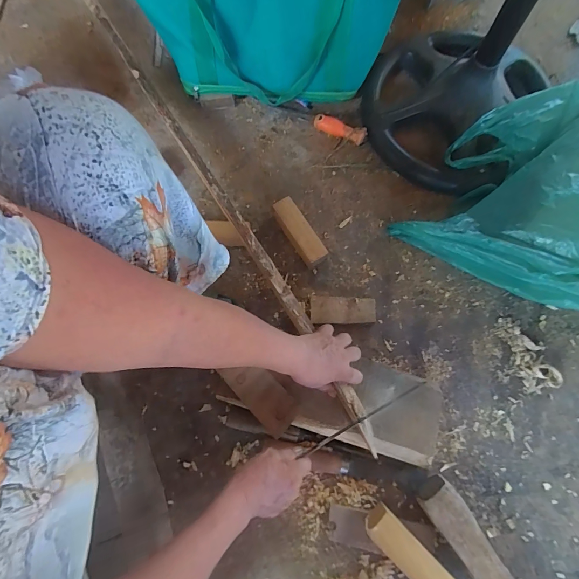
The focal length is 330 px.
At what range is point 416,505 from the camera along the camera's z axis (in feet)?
1.721

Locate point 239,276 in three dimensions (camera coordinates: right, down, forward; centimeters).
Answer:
(-9.4, -2.4, 62.5)

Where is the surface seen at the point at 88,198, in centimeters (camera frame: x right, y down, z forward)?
(-12.8, -5.8, 21.2)

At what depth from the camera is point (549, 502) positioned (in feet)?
1.739

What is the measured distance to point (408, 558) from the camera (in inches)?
18.45

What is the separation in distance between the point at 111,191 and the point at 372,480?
0.546m

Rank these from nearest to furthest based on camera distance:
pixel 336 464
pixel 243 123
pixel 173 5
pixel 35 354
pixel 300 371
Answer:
pixel 35 354 → pixel 300 371 → pixel 336 464 → pixel 173 5 → pixel 243 123

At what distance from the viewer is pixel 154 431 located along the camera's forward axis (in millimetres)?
557

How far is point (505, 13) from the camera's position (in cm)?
53.0

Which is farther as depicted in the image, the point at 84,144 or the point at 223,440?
the point at 223,440

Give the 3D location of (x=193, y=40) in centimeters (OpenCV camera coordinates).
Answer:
(-17.9, -46.4, 62.1)

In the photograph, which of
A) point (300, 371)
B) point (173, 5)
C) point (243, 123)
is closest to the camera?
point (300, 371)

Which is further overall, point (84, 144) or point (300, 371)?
point (300, 371)

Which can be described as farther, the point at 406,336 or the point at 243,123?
the point at 243,123

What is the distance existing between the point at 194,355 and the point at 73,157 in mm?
167

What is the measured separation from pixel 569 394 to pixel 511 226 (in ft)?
0.998

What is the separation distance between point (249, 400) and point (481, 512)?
406 millimetres

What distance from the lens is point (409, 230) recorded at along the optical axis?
0.605 m

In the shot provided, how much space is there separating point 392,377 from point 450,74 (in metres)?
0.586

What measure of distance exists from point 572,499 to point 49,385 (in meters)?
0.732

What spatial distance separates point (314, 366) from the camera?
1.441 ft

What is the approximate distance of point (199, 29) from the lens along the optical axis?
59.9cm

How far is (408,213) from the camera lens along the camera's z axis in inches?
25.96
